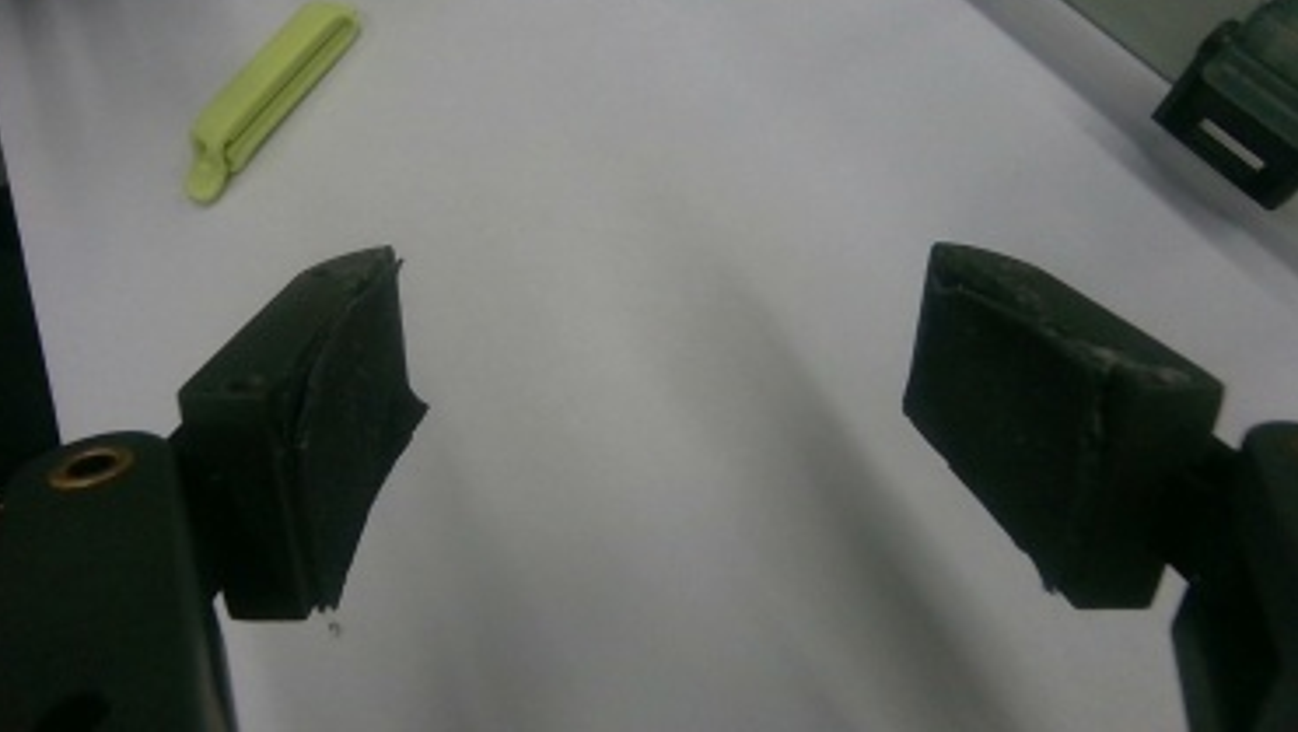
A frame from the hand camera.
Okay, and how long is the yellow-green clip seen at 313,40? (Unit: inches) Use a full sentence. From one end to the other, the yellow-green clip seen at 313,40 is roughly 2.5 inches.
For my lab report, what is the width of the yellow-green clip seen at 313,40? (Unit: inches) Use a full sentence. To fit around the yellow-green clip seen at 313,40, the fingers should spread 0.6 inches.
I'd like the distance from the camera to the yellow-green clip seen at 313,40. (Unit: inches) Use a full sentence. The estimated depth of the yellow-green clip seen at 313,40 from the camera is 8.0 inches.
